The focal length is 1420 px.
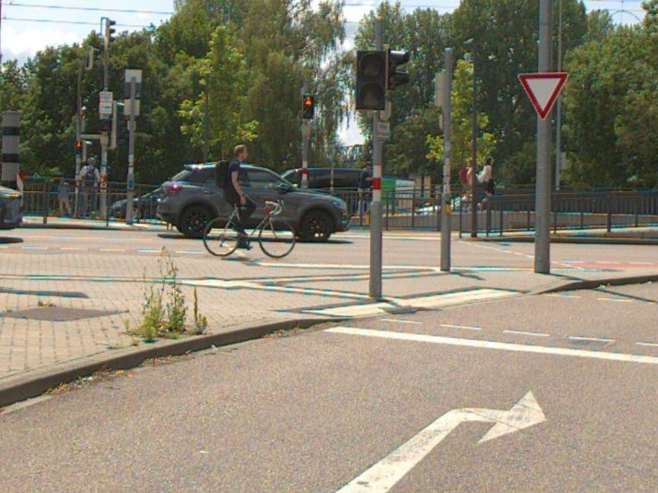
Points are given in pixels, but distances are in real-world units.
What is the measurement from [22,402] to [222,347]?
143 inches

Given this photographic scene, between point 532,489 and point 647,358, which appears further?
point 647,358

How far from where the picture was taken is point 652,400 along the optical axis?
10786 millimetres

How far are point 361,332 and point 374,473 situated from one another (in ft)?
22.3

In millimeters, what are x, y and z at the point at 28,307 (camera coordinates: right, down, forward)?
(-3106, 606, 14692)

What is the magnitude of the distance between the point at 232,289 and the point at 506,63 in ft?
22.1

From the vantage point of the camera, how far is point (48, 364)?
10.6m

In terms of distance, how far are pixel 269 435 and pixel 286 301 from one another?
30.1 ft

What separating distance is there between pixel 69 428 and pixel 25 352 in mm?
2678

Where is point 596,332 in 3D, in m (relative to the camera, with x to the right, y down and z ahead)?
(2.92, 0.89, 15.62)

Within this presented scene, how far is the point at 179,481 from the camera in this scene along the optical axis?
285 inches

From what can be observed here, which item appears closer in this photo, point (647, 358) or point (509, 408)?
point (509, 408)

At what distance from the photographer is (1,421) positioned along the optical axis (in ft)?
28.6

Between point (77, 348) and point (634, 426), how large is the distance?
4557mm

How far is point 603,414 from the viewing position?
32.7 feet

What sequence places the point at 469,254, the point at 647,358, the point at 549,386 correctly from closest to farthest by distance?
the point at 549,386
the point at 647,358
the point at 469,254

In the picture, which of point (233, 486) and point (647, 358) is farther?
point (647, 358)

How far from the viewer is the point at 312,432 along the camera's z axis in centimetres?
901

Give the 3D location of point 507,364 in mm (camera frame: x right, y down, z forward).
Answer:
(1586, 990, 12701)

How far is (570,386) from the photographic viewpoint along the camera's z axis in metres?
11.3

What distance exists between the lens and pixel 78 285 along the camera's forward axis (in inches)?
746

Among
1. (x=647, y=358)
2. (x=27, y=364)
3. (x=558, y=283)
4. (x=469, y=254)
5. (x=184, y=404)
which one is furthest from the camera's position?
(x=469, y=254)

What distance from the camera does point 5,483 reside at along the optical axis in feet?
23.1
